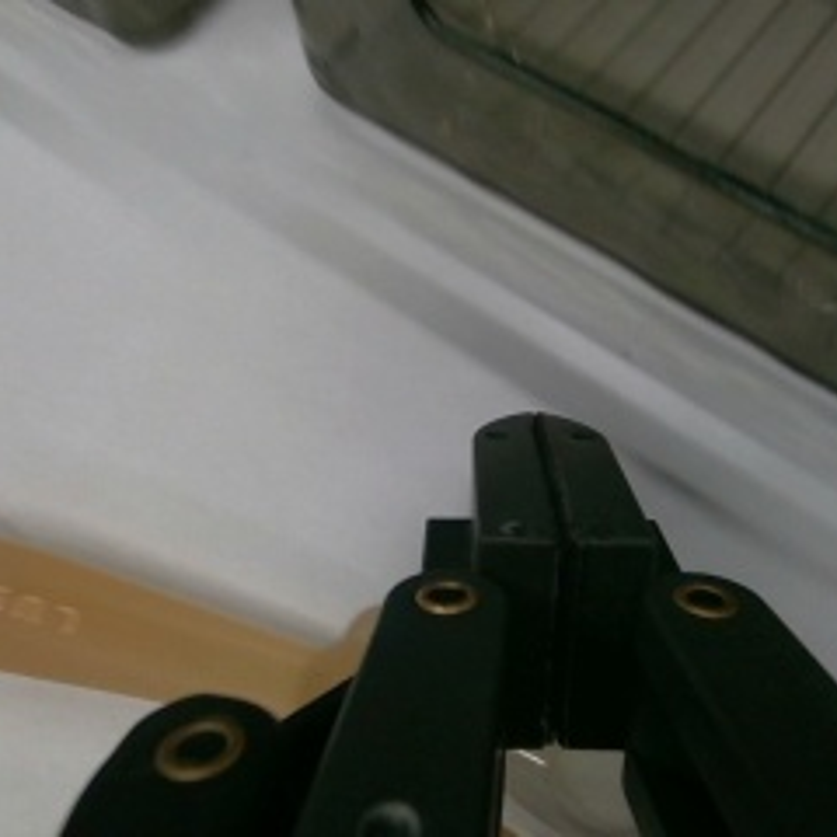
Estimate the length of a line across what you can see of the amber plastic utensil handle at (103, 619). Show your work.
Actual size ≈ 1.6 cm
Edges: (90, 686), (113, 573)
Size in the image = sqrt((113 - 90)^2 + (686 - 573)^2) = 115 px
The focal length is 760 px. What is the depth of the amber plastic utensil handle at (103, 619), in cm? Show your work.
Depth = focal length * actual size / size in the image = 760 * 1.6 / 115 = 10.6 cm
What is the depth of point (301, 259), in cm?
14.1
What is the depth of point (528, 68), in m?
0.113
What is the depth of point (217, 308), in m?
0.138
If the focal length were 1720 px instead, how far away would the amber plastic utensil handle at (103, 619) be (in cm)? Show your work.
Depth = focal length * actual size / size in the image = 1720 * 1.6 / 115 = 23.9 cm
